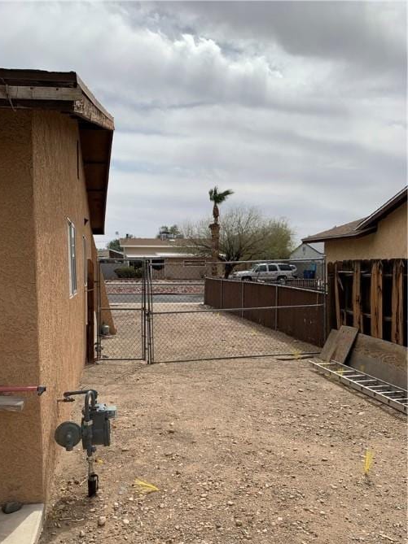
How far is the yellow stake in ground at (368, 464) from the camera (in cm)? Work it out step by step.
Edge pixels: (369, 449), (366, 477)
Real span ~ 28.6 cm
Span in pixels = sqrt((369 - 366)**2 + (477 - 449)**2) = 28 px
Focal length ~ 450 px
Depth = focal length * real span / span in pixels = 450 * 28.6 / 28 = 459.6 cm
